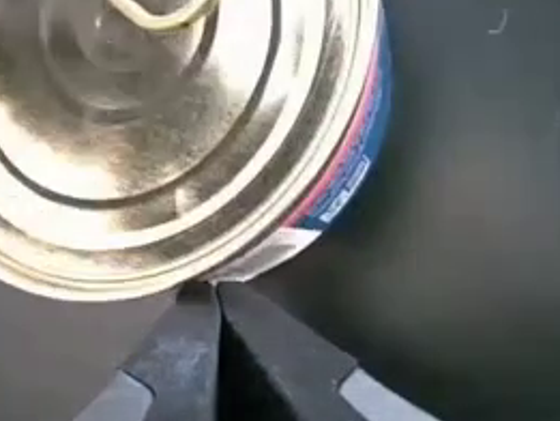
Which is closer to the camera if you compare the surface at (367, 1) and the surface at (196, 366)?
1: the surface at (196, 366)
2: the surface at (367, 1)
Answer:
1
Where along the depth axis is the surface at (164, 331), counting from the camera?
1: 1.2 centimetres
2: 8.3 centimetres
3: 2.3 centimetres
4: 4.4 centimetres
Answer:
2
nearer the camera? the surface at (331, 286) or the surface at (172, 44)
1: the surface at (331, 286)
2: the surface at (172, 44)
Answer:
2
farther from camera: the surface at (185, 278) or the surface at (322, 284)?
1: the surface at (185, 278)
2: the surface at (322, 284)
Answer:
2
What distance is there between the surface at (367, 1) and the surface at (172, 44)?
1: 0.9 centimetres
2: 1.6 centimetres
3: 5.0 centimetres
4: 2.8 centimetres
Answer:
4
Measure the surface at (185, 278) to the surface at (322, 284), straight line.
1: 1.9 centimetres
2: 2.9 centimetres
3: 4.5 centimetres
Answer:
3
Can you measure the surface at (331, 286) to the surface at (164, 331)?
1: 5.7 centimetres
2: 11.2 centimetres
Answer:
1
